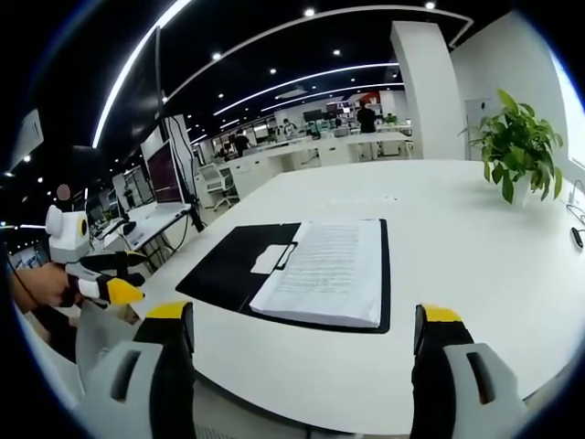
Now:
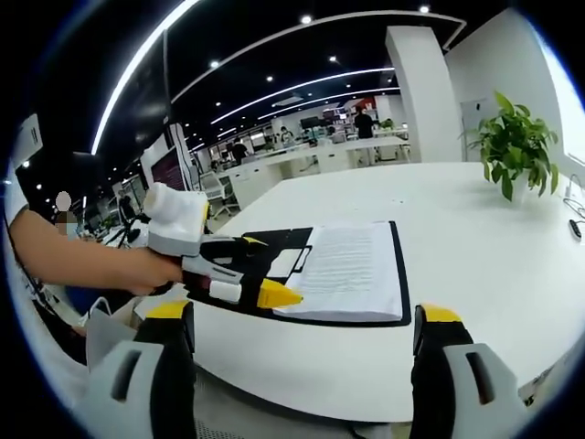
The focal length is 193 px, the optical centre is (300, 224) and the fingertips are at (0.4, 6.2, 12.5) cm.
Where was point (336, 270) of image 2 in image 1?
[317, 269]
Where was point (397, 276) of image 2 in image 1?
[379, 278]
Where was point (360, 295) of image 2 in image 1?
[336, 297]
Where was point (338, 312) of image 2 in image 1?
[312, 313]
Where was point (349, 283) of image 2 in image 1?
[328, 283]
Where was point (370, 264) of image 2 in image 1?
[352, 264]
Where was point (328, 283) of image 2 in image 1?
[307, 282]
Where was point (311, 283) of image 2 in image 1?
[290, 282]
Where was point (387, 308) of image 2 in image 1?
[363, 313]
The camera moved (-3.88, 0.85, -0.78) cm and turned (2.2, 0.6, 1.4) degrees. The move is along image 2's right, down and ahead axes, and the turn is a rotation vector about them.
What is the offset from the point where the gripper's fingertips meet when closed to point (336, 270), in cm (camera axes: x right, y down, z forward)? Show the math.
Match in image 1: (317, 269)
Lens distortion: small
Corrected for the turn = (317, 269) rotated by (-2.2, -0.6, -1.4) degrees = (316, 276)
Disparity in x = 316 - 336 = -20 px
Pixels from centre = 316 - 300 = 16 px
Depth = (focal length * move right - pixels from centre * move ahead) / disparity = (193 * (-3.88) - 16 * (-0.78)) / (-20) = (-748.84 - (-12.48)) / (-20) = -736.36 / (-20) = 36.8 cm
Right of the camera ≈ 7.2 cm
Down from the camera ≈ 9.0 cm
Offset = (right, down, depth) - fingertips = (7.2, 9.0, 36.8) - (0.4, 6.2, 12.5) = (6.8, 2.8, 24.3) cm
Is that point where the fingertips would close? no
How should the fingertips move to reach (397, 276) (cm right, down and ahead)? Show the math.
Match in image 1: (379, 278)
Lens distortion: too large to triangulate
Depth by eye ≈ 29.9 cm
Right of the camera ≈ 16.9 cm
Down from the camera ≈ 9.1 cm
Offset = (right, down, depth) - fingertips = (16.9, 9.1, 29.9) - (0.4, 6.2, 12.5) = (16.5, 2.9, 17.4) cm
Is that point where the fingertips would close? no
